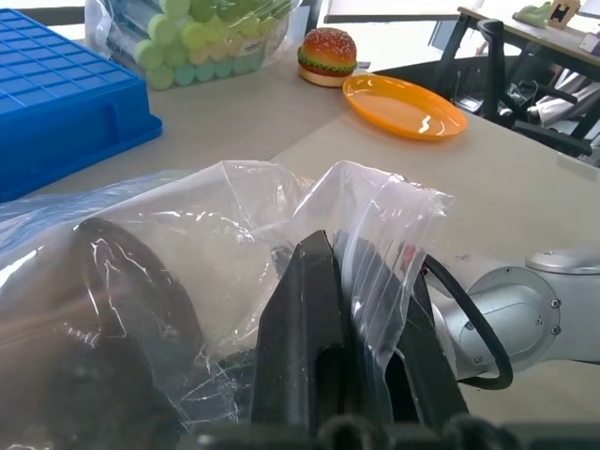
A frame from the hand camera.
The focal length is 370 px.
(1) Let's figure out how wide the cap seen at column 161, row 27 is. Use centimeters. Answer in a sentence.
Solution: The real width of the cap seen at column 161, row 27 is roughly 3.1 cm.
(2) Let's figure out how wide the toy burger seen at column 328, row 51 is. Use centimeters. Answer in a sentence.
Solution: The real width of the toy burger seen at column 328, row 51 is roughly 8.8 cm.
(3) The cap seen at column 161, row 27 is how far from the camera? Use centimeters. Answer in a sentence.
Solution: Seen from the camera, the cap seen at column 161, row 27 lies at a depth of 40.7 cm.
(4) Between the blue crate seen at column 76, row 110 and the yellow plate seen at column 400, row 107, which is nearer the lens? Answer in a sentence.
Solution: Checking the yellow plate seen at column 400, row 107 against the blue crate seen at column 76, row 110, the one with less depth is the blue crate.
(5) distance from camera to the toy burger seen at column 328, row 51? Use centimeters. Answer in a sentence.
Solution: From the viewpoint of this photo, the toy burger seen at column 328, row 51 is 55.2 cm away.
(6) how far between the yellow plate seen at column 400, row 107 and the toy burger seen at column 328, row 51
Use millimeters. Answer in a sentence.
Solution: The real-world distance between the yellow plate seen at column 400, row 107 and the toy burger seen at column 328, row 51 is approximately 139 mm.
